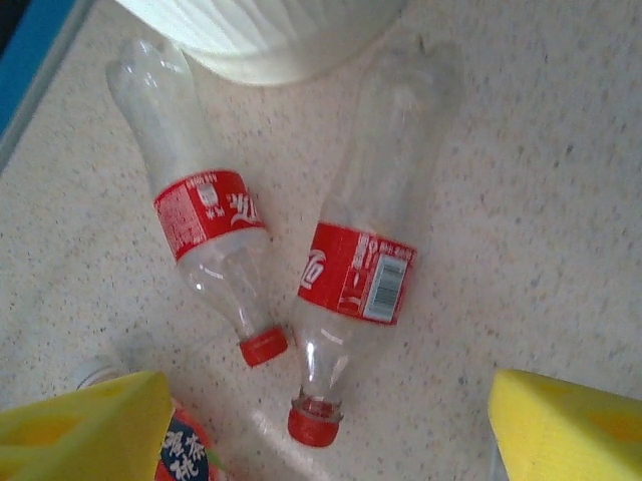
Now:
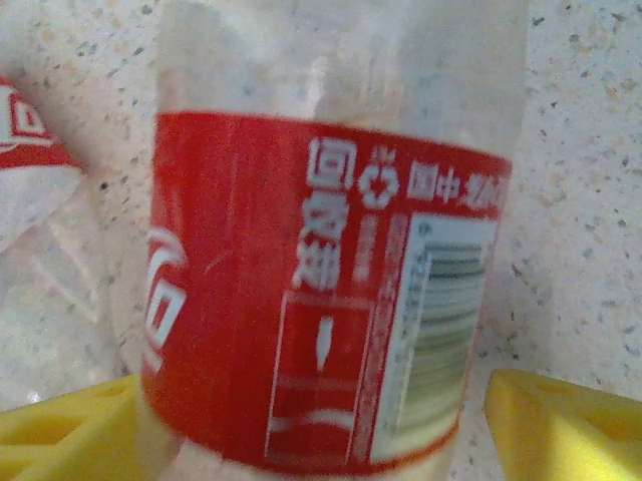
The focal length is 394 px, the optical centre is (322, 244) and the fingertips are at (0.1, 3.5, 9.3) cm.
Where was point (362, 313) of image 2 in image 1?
[366, 275]
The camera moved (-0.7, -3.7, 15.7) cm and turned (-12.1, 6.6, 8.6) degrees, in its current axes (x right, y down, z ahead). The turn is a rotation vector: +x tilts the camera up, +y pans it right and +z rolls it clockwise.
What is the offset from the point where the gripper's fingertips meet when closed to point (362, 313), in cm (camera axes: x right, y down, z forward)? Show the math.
Match in image 1: (366, 275)
Lens distortion: small
Without the rotation = (366, 275) rotated by (12.1, -6.6, -8.6) degrees = (318, 188)
Disparity in y = 188 - 313 = -125 px
Pixels from centre = 188 - 244 = -56 px
Depth = (focal length · move down - pixels from centre · move ahead) / disparity = (394 · (-3.7) - (-56) · 15.7) / (-125) = (-1457.8 - (-879.2)) / (-125) = -578.6 / (-125) = 4.6 cm
Right of the camera = (x - centre x) · depth / focal length = (362 - 322) · 4.6 / 394 = 0.5 cm
Down from the camera = (y - centre y) · depth / focal length = (313 - 244) · 4.6 / 394 = 0.8 cm
Offset = (right, down, depth) - fingertips = (0.5, 0.8, 4.6) - (0.1, 3.5, 9.3) = (0.4, -2.7, -4.7) cm
Would the fingertips close on that exact spot? no
